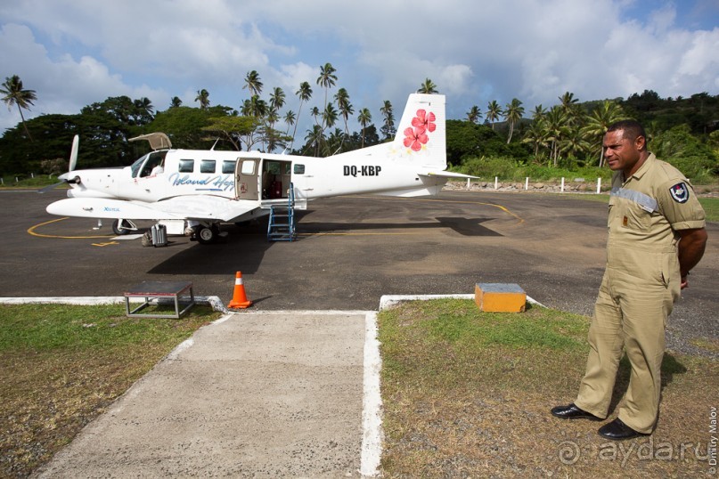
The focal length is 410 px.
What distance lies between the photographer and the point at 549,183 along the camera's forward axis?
116 feet

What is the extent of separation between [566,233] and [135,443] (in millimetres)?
14327

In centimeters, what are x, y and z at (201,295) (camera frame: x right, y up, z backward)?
(-305, -108, -783)

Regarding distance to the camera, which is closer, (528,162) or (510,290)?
(510,290)

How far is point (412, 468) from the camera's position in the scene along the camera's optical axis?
9.80ft

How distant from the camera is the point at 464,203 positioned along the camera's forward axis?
24.0 meters

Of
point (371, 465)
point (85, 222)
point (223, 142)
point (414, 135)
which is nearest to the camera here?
point (371, 465)

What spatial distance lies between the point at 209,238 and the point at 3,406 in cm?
923

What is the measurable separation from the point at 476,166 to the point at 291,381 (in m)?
43.2

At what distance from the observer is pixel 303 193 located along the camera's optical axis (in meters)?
14.6

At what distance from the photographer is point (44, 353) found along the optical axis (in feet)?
16.4

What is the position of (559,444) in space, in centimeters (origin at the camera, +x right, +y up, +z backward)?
(160, -164, -324)

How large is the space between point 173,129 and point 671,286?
68033 millimetres

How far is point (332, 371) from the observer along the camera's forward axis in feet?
14.9

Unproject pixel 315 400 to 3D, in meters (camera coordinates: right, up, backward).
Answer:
(-0.43, -1.58, -3.97)

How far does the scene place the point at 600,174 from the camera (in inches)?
1540

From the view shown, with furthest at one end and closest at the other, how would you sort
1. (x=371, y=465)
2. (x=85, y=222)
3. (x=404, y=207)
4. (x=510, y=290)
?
(x=404, y=207) → (x=85, y=222) → (x=510, y=290) → (x=371, y=465)

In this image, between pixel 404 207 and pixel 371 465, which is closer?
pixel 371 465

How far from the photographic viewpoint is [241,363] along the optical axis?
4746 millimetres

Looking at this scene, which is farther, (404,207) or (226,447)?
(404,207)

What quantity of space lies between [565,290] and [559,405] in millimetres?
4710

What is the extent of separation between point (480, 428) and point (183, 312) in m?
4.89

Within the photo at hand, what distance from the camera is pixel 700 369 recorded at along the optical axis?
4465mm
